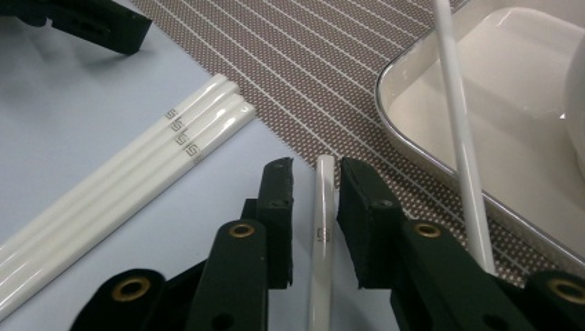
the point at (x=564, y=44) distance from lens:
6.2 inches
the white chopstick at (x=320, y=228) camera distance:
4.5 inches
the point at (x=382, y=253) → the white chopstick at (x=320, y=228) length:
1.7 inches
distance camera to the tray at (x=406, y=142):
4.4 inches
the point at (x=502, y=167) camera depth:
4.8 inches
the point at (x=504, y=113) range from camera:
5.4 inches
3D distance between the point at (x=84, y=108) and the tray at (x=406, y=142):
6.1 inches
